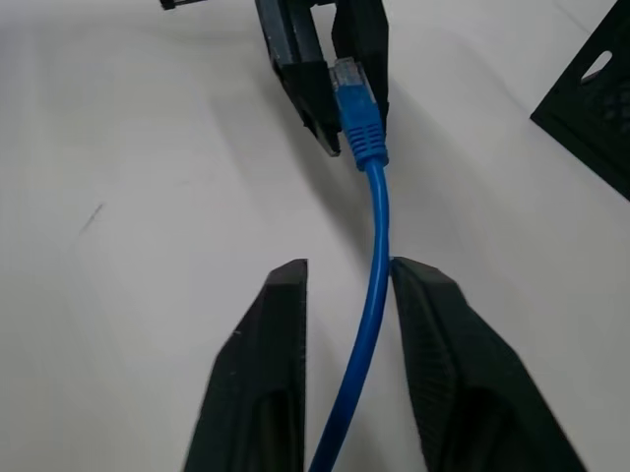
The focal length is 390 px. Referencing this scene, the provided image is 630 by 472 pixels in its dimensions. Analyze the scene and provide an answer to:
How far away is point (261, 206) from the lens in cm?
18.5

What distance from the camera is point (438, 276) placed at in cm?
8.2

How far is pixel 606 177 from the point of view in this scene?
219 millimetres

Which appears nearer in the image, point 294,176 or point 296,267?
point 296,267

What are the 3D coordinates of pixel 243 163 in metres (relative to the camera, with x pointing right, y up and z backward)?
(-0.033, 0.036, -0.195)

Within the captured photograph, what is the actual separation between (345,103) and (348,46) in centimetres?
3.6

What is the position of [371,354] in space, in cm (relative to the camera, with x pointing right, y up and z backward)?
(1.5, -2.8, -9.1)

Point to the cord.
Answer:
(381, 247)

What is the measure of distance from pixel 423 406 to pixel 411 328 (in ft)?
0.05

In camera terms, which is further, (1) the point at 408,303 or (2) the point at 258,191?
(2) the point at 258,191

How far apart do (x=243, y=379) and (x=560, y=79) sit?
0.772 ft

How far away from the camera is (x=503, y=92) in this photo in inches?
9.88

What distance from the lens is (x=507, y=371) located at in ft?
0.20

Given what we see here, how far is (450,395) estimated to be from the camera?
62 mm

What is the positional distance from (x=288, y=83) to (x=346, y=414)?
106mm

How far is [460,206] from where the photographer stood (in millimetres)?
202

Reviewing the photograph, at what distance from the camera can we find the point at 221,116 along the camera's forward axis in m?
0.21
